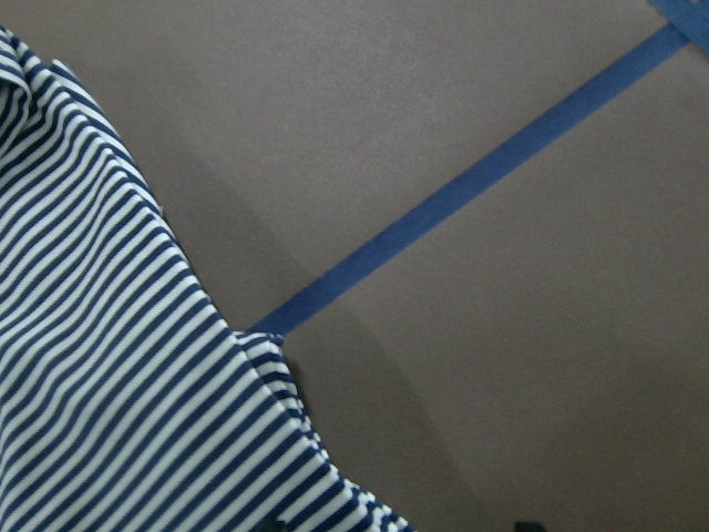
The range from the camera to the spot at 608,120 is 18 centimeters.
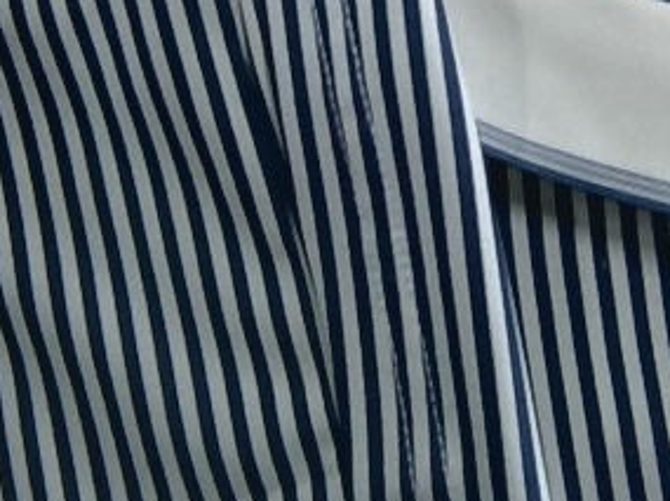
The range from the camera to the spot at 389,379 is 21 centimeters.
